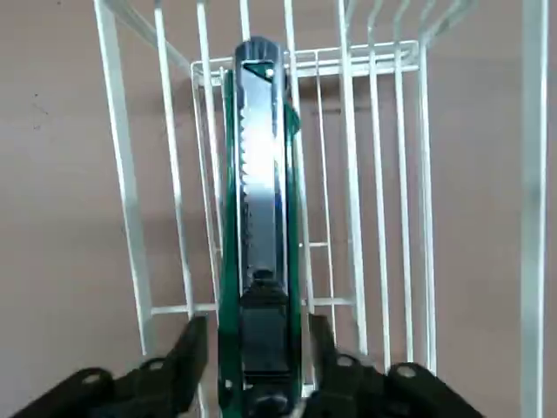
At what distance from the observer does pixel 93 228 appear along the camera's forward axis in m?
0.310

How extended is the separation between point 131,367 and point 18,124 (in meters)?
0.250

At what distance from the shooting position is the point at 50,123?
30.1 centimetres

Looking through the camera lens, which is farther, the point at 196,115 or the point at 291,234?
the point at 196,115

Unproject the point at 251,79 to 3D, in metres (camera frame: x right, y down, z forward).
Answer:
(-0.011, -0.051, 0.132)

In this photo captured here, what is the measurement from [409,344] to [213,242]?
0.202 m

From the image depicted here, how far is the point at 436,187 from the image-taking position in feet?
0.957

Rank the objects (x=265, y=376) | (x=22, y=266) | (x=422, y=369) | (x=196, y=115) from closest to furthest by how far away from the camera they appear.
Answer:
(x=422, y=369) → (x=265, y=376) → (x=196, y=115) → (x=22, y=266)

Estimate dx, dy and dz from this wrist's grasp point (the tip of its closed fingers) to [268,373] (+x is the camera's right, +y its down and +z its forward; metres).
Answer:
(0.004, 0.011, -0.020)

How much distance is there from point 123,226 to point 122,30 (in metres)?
0.172

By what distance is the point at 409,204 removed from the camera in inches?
11.56

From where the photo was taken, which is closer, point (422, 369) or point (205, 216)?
point (422, 369)

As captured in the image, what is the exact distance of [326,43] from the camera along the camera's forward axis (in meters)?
0.283

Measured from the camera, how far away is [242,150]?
0.440 ft

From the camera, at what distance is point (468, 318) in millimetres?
303

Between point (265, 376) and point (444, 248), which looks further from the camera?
point (444, 248)

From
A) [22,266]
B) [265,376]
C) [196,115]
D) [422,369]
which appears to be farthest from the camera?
[22,266]

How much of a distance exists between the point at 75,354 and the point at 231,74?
1.070 feet

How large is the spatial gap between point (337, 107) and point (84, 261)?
10.62 inches

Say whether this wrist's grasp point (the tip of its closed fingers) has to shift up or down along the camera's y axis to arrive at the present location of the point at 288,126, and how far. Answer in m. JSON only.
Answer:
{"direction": "up", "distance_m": 0.088}

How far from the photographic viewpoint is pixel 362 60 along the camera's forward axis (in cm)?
28.0

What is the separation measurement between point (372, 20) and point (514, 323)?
29.4 cm

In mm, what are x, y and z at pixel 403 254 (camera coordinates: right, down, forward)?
(110, 39, 300)

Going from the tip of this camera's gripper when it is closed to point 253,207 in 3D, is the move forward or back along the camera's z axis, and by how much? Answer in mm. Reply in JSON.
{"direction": "back", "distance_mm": 20}

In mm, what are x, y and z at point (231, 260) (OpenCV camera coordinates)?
(-20, 21, 139)

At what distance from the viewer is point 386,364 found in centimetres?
31.1

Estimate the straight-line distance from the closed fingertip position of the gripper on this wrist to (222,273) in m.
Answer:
0.035
